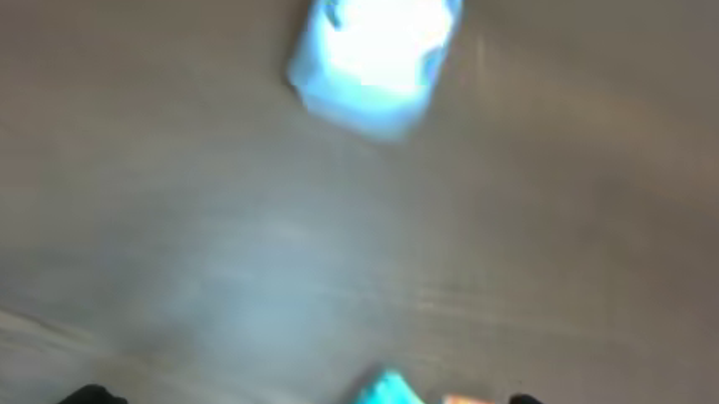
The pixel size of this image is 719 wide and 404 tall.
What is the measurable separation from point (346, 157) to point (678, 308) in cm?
34.8

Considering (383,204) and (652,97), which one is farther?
(652,97)

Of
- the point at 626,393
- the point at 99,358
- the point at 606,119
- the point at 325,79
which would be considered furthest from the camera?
the point at 606,119

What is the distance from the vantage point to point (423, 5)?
403 mm

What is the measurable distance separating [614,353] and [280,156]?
342 millimetres

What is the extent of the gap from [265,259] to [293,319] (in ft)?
0.16

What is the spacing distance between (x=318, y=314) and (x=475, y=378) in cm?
14.2

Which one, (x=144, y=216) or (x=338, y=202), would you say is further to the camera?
(x=338, y=202)

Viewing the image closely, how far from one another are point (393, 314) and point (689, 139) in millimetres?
371

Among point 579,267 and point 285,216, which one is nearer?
point 285,216

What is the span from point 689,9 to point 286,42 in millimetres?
447

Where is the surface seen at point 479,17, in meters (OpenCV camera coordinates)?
(0.107, -0.168, 0.514)

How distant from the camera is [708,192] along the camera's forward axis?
22.54 inches

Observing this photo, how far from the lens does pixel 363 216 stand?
436 millimetres

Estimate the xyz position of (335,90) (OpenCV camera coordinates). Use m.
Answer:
(-0.020, -0.086, 0.428)

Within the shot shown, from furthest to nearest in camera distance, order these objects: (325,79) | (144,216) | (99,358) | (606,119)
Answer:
(606,119)
(325,79)
(144,216)
(99,358)

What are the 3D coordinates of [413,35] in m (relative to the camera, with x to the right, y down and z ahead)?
(0.038, -0.120, 0.402)

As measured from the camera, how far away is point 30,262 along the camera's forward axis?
13.53 inches

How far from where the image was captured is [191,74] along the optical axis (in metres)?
0.41

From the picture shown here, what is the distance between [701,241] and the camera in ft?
1.83

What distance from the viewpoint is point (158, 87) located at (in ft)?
1.30

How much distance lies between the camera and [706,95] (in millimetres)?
596

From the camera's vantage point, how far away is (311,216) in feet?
1.38
